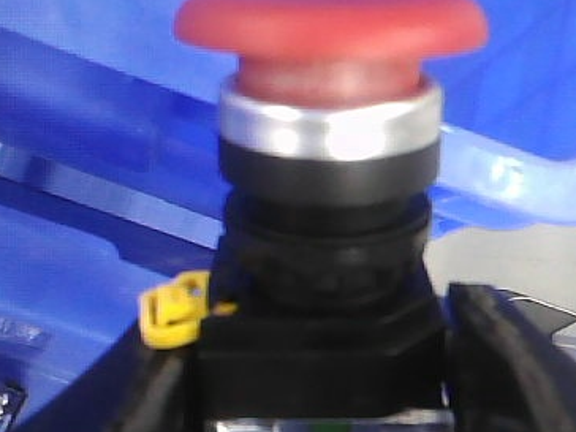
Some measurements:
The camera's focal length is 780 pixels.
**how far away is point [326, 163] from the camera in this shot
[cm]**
~9 centimeters

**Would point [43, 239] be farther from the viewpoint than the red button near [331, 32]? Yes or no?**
yes

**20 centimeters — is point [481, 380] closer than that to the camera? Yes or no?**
yes

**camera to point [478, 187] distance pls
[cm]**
~17 centimeters

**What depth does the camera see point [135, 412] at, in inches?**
~3 inches

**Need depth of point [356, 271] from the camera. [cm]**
~10 centimeters

